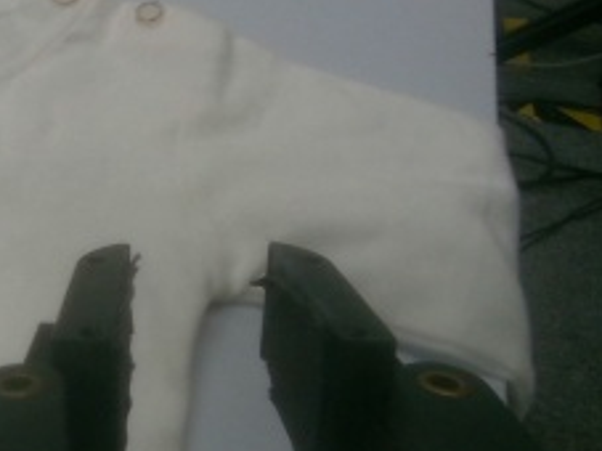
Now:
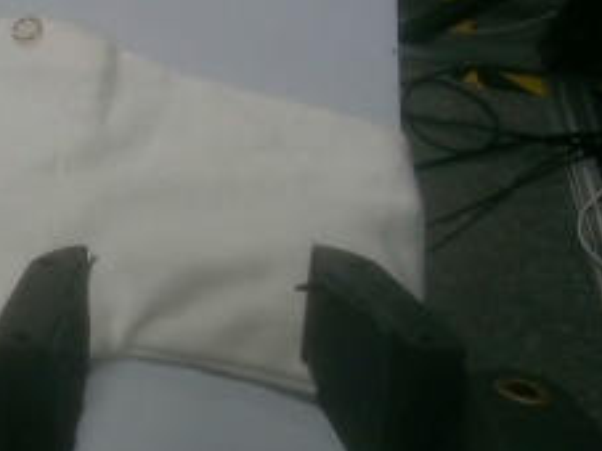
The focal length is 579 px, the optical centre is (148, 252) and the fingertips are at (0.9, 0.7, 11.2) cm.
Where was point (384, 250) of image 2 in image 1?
[485, 227]
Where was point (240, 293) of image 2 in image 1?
[349, 253]
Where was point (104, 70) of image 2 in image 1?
[221, 52]
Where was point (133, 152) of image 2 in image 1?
[248, 126]
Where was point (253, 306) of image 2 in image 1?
[362, 264]
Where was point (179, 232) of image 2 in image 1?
[291, 198]
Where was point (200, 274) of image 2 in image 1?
[311, 234]
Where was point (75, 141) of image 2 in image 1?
[194, 113]
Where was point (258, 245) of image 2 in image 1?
[365, 214]
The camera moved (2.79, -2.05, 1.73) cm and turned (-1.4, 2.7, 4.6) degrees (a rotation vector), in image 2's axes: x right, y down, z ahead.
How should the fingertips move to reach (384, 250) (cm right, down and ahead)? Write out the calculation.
Match in image 1: (485, 227)
Lens distortion: small
Without the rotation = (485, 227) rotated by (1.4, -2.7, -4.6) degrees = (446, 188)
Shift in x = 446 − 384 = 62 px
Pixels from centre = 446 − 148 = 298 px
Depth = (focal length × move right − pixels from centre × move ahead) ÷ shift = (579 × 2.79 − 298 × 1.73) ÷ 62 = (1615.41 − 515.54) ÷ 62 = 1099.87 ÷ 62 = 17.7 cm
Right of the camera = (x − centre x) × depth ÷ focal length = (384 − 148) × 17.7 ÷ 579 = 7.2 cm
Down from the camera = (y − centre y) × depth ÷ focal length = (250 − 252) × 17.7 ÷ 579 = -0.1 cm
Offset = (right, down, depth) − fingertips = (7.2, -0.1, 17.7) − (0.9, 0.7, 11.2) = (6.3, -0.8, 6.5) cm
Is that point where the fingertips would close? no
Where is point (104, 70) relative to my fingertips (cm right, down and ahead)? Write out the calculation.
Match in image 1: (221, 52)
Lens distortion: small
Without the rotation = (221, 52) rotated by (1.4, -2.7, -4.6) degrees = (177, 33)
Shift in x = 177 − 104 = 73 px
Pixels from centre = 177 − 148 = 29 px
Depth = (focal length × move right − pixels from centre × move ahead) ÷ shift = (579 × 2.79 − 29 × 1.73) ÷ 73 = (1615.41 − 50.17) ÷ 73 = 1565.24 ÷ 73 = 21.4 cm
Right of the camera = (x − centre x) × depth ÷ focal length = (104 − 148) × 21.4 ÷ 579 = -1.6 cm
Down from the camera = (y − centre y) × depth ÷ focal length = (70 − 252) × 21.4 ÷ 579 = -6.7 cm
Offset = (right, down, depth) − fingertips = (-1.6, -6.7, 21.4) − (0.9, 0.7, 11.2) = (-2.5, -7.4, 10.2) cm
Is that point where the fingertips would close? no
